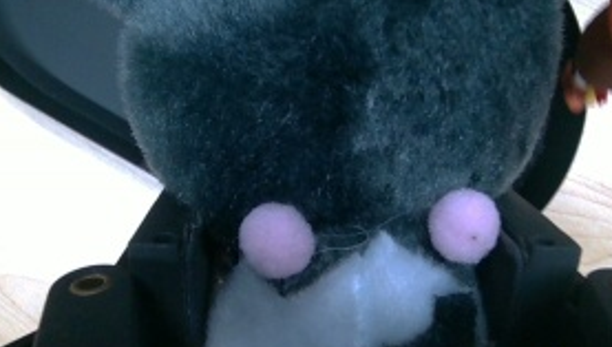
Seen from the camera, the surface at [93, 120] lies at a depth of 0.226 m.
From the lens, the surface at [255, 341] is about 0.076 m away.
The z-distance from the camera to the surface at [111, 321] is 0.062 m.
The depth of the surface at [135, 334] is 0.060 m.
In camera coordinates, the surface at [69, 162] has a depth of 0.230 m.
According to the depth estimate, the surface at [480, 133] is 0.074 m from the camera.
